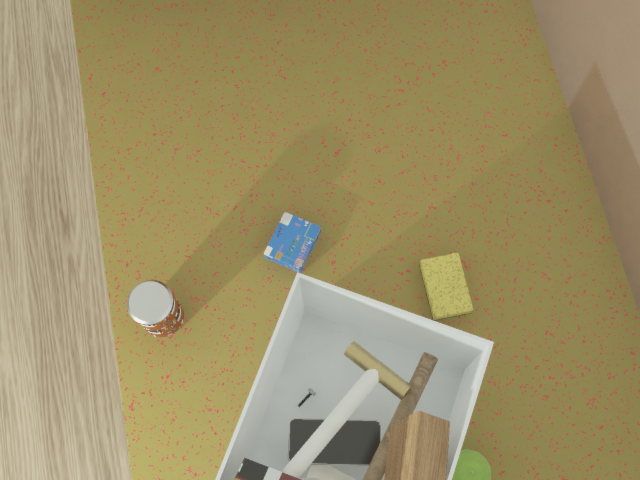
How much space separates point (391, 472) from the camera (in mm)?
1121

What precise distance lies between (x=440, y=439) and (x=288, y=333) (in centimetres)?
29.9

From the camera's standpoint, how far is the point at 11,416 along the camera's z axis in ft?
6.618

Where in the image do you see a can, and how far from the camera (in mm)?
(155, 308), 1268 mm

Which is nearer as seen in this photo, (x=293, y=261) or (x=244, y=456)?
(x=244, y=456)

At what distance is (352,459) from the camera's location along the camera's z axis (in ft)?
4.042

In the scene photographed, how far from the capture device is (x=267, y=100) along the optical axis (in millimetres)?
1507

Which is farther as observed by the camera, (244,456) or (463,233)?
(463,233)

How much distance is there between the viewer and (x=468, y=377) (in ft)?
4.082

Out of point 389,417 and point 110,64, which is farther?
point 110,64

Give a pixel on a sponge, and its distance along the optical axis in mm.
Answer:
(445, 286), 1359 mm

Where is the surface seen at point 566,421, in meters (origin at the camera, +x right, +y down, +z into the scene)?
(0.407, 0.299, 1.310)

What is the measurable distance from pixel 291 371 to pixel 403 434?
0.274m

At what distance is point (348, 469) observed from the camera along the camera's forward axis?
128.8 centimetres

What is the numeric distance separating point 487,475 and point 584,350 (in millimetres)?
284

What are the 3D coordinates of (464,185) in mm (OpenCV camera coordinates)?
(263, -99, 1446)

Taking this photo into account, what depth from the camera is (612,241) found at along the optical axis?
4.618 feet

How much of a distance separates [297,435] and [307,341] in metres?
0.177

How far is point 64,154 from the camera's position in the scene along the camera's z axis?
2.247 meters
